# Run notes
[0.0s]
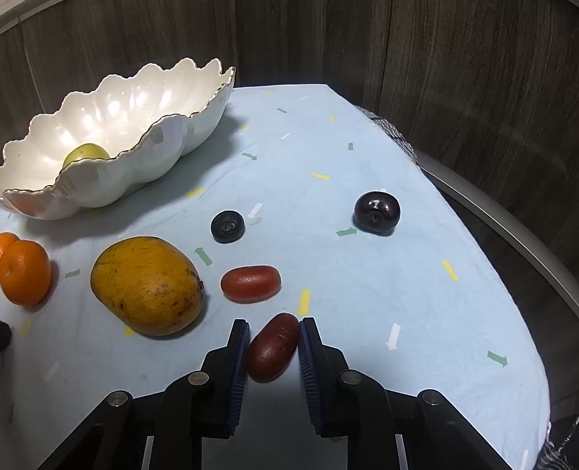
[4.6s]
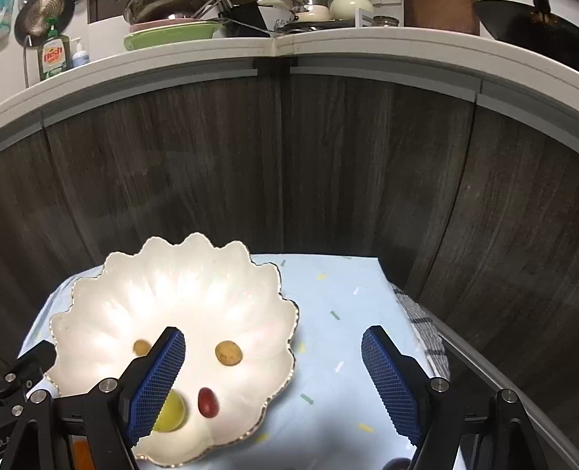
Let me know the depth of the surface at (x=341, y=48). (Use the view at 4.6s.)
Approximately 31.5 cm.
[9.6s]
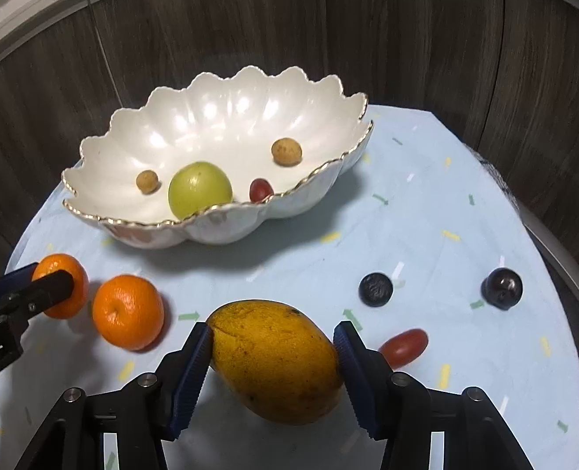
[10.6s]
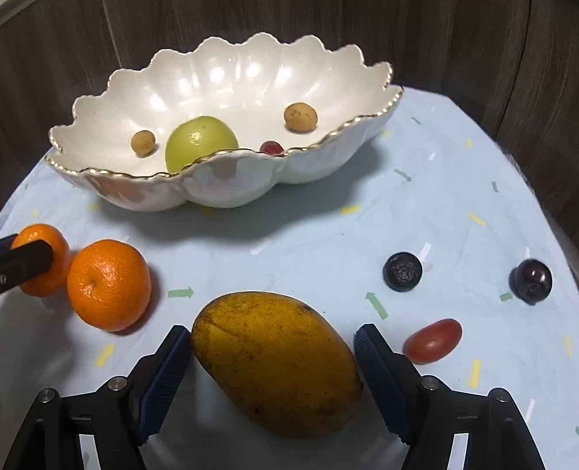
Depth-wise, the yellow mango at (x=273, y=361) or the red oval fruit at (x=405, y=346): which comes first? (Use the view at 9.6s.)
The nearer one is the yellow mango.
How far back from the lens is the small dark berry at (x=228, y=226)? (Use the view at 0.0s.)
16.2 cm from the camera.
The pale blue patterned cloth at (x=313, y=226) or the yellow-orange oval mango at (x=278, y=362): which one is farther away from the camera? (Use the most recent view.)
the pale blue patterned cloth
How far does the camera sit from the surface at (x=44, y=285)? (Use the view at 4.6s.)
Roughly 36.3 cm from the viewpoint.
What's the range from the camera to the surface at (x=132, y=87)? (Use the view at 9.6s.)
About 37.1 cm.
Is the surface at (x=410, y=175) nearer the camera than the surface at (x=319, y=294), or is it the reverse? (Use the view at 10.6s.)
That would be the surface at (x=319, y=294).
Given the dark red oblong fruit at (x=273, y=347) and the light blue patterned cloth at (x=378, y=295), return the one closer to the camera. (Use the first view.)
The dark red oblong fruit is closer.
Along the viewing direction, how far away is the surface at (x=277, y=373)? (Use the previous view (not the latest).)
9.1 cm from the camera.
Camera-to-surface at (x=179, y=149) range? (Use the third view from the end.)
It's about 44.3 cm away.
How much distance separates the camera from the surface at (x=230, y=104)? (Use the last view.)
The camera is 26.6 cm from the surface at (x=230, y=104).
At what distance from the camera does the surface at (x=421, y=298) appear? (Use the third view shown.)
I'd estimate 15.6 cm.
